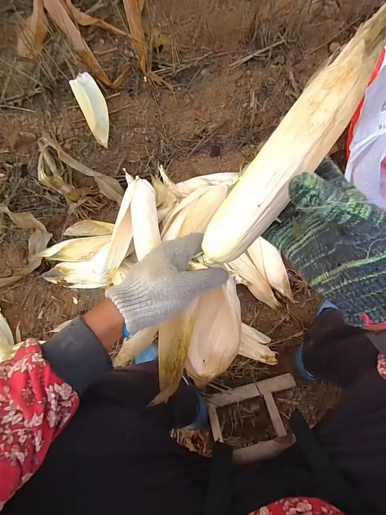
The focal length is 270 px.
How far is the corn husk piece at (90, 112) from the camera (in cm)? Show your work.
Edges: (76, 78), (108, 147)
Real span ~ 23.1 cm
Apparent span = sqrt((108 - 76)**2 + (147 - 78)**2) = 76 px
Distance = focal length * real span / apparent span = 270 * 23.1 / 76 = 82.1 cm
